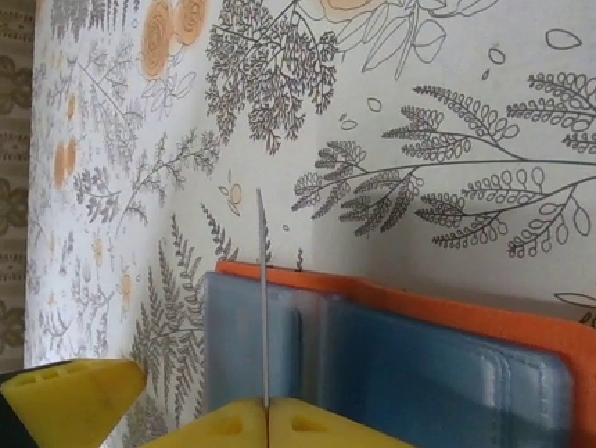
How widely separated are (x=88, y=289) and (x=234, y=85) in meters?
0.215

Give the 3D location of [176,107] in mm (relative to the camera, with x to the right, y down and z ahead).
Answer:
(-55, -52, 239)

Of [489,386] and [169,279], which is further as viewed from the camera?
[169,279]

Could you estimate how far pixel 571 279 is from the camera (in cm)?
9.8

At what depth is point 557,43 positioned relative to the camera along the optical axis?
3.96 inches

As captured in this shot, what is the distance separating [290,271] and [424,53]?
0.236ft

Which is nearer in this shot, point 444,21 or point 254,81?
point 444,21

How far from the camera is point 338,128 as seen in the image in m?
0.149

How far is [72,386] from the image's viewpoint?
0.802 ft

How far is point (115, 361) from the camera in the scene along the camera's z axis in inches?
10.22

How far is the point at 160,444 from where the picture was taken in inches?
2.89

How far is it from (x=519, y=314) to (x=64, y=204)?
0.388 meters

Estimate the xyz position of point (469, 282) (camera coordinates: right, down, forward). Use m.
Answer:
(0.035, 0.012, 0.115)

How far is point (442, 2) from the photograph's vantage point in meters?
0.122

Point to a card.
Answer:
(264,291)

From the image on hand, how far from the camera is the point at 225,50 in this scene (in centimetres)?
20.3

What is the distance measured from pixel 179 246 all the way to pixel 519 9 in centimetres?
16.5

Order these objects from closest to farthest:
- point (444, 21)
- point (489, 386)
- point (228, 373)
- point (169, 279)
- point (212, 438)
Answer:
point (212, 438) → point (489, 386) → point (444, 21) → point (228, 373) → point (169, 279)
